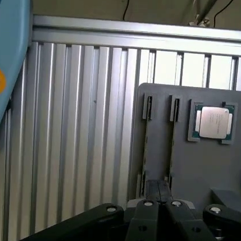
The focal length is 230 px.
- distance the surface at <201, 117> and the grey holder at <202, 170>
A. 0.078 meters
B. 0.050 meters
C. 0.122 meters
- A
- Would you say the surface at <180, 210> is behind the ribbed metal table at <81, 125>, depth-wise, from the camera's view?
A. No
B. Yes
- A
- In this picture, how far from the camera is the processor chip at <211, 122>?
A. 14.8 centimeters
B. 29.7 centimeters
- B
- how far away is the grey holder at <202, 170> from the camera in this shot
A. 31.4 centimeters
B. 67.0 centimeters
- A
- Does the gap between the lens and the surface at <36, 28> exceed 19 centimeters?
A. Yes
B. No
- A
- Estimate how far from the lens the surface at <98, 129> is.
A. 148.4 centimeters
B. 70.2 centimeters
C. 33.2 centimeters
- C
